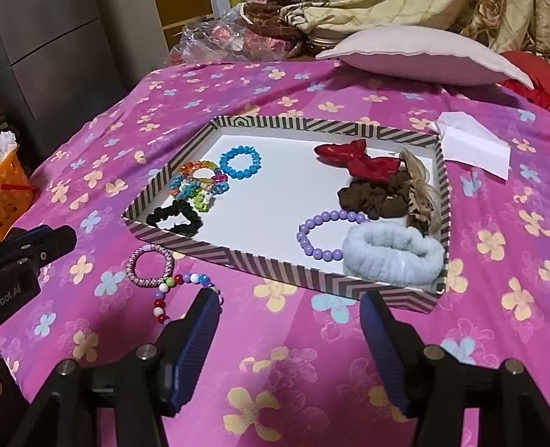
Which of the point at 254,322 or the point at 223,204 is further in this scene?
the point at 223,204

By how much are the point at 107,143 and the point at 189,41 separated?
48.4 centimetres

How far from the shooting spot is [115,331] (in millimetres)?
244

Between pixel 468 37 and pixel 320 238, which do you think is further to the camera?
pixel 468 37

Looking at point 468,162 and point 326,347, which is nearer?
point 326,347

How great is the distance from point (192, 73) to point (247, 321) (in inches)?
30.61

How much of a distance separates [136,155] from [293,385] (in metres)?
0.429

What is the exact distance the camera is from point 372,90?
0.508 m

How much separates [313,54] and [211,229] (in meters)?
0.776

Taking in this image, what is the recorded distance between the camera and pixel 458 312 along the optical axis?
20.1 cm

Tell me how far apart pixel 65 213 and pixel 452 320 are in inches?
21.05

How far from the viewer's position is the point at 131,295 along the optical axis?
0.271 m

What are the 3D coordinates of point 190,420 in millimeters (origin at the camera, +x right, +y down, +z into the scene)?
(-68, 154, 181)

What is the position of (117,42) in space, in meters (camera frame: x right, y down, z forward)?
(-0.989, -1.104, 1.333)

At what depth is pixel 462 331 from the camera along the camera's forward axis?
0.624 feet

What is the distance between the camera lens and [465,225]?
0.260 meters

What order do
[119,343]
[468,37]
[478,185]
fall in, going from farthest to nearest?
[468,37], [478,185], [119,343]

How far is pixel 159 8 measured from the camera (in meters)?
1.103

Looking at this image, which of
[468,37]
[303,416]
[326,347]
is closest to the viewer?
[303,416]

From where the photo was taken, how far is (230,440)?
0.169 m

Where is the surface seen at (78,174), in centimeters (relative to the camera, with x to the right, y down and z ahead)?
(-39.8, -9.6, 48.3)

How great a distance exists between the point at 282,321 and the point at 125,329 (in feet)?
0.511

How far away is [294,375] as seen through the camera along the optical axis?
0.651 feet
